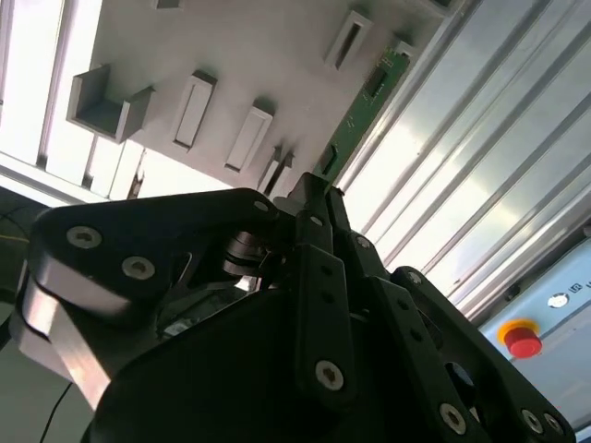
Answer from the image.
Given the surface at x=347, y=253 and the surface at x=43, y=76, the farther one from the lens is the surface at x=43, y=76.
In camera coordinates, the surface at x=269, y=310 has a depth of 83 mm.
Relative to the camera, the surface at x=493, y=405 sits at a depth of 88 mm.
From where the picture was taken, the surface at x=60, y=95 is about 282 mm away.
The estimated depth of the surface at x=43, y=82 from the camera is 277 mm.
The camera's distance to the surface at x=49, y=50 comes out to 264 mm.
